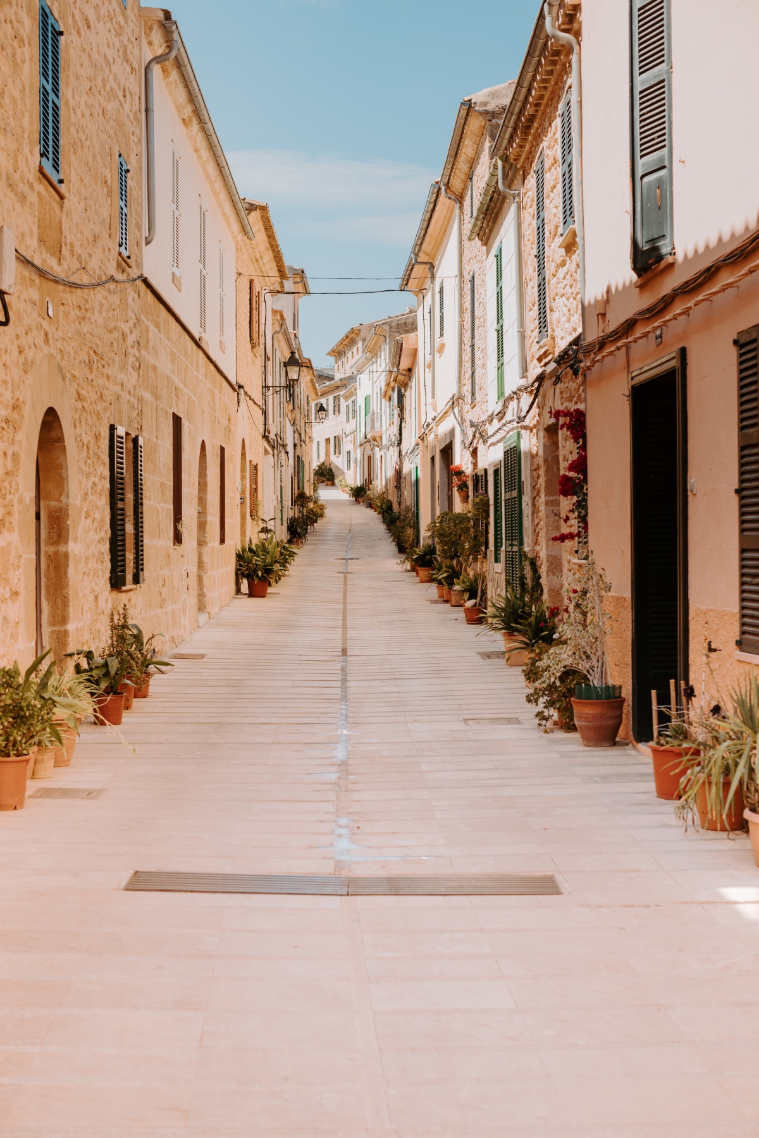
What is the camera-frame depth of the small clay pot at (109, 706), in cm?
815.6
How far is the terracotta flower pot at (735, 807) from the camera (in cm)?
527.7
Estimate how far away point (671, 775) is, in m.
5.902
